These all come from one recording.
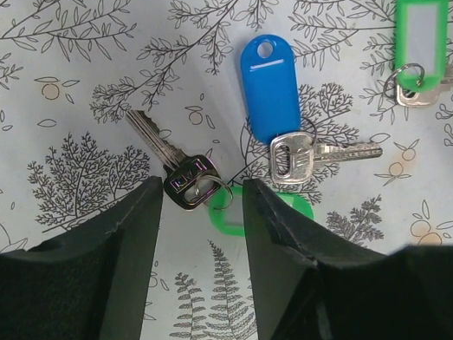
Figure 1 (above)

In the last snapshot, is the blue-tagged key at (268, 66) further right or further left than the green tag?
left

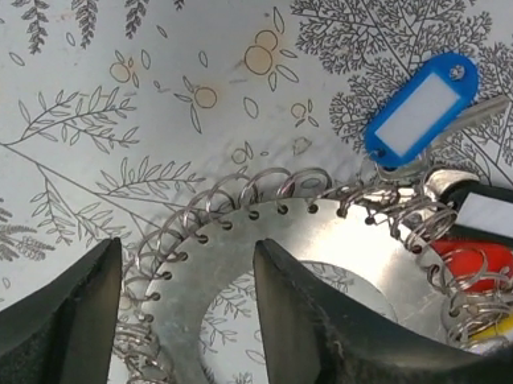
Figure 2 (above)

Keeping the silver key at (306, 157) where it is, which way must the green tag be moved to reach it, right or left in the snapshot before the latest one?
left

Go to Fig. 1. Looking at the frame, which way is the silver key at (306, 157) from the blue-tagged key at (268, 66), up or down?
down

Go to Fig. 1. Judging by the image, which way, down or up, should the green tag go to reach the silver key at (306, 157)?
down

